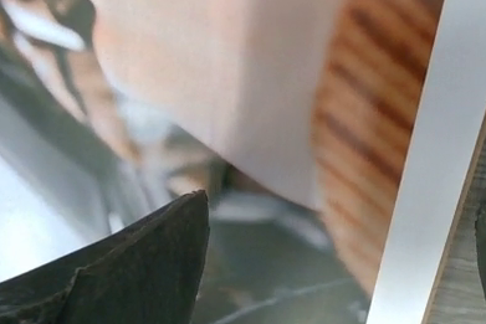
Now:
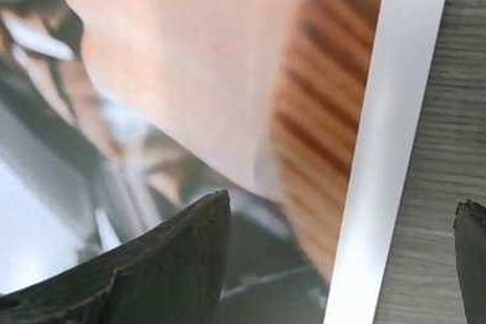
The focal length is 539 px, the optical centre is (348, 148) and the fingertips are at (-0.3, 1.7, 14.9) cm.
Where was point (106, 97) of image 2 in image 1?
[121, 92]
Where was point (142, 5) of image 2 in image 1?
out of view
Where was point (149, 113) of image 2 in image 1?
[171, 110]
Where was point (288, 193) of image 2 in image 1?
[329, 200]
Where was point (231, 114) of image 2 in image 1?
[266, 114]
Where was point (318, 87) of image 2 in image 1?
[368, 83]
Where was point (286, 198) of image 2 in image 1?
[326, 205]
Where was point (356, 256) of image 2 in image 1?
[399, 273]
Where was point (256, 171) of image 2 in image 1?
[293, 176]
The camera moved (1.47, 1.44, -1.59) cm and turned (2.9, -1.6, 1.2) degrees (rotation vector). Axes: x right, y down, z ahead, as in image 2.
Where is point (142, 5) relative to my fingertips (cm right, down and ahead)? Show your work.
Match in image 1: out of view, so can't triangulate
Estimated depth: about 16.0 cm
Right of the camera = (x - centre x) * depth / focal length = (142 - 348) * 16.0 / 539 = -6.1 cm
Down from the camera = (y - centre y) * depth / focal length = (5 - 148) * 16.0 / 539 = -4.2 cm
From the fingertips = (right, down, depth) - fingertips = (-6.1, -4.2, 16.0) - (-0.3, 1.7, 14.9) = (-5.8, -5.9, 1.1) cm
Between the fingers? no
